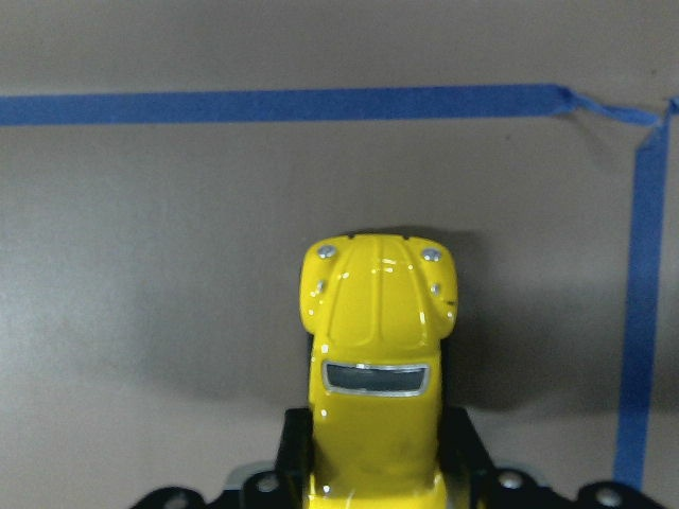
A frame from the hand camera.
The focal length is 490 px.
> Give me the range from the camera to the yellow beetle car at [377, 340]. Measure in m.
Approx. 0.139 meters
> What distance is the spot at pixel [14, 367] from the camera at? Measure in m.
Approx. 0.184 meters
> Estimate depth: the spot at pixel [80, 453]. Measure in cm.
Approx. 18.6 centimeters
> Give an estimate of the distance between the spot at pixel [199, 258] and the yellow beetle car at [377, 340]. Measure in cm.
Approx. 7.4 centimeters
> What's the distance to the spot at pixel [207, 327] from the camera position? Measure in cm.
Approx. 17.7 centimeters
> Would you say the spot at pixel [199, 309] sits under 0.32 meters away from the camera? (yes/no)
Yes
